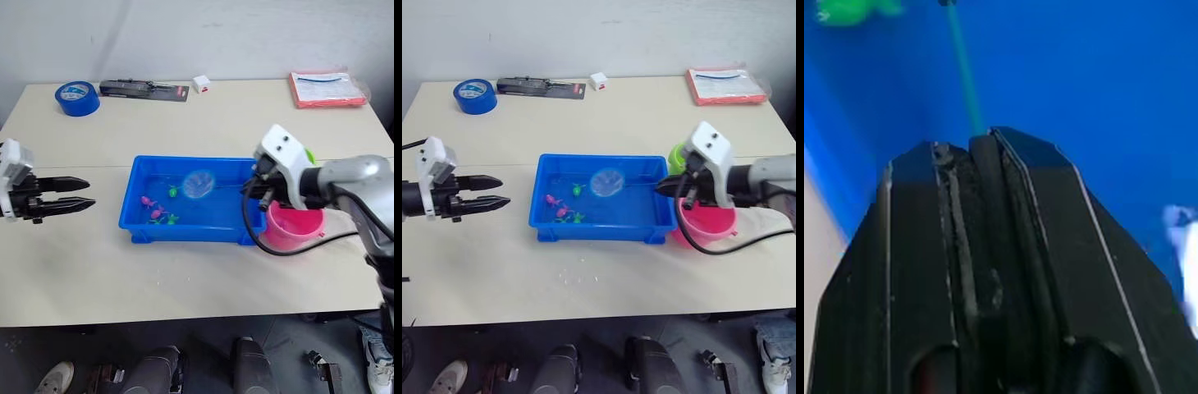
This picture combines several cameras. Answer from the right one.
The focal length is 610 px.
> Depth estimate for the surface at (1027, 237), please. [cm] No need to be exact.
Approx. 7 cm
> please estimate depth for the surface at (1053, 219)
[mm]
Approx. 68 mm
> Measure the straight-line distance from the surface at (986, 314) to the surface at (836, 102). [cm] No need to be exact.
Approx. 19 cm
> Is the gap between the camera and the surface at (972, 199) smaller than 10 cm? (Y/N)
Y
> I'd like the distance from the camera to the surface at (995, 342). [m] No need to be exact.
Approx. 0.06 m
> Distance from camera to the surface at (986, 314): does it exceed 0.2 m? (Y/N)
N
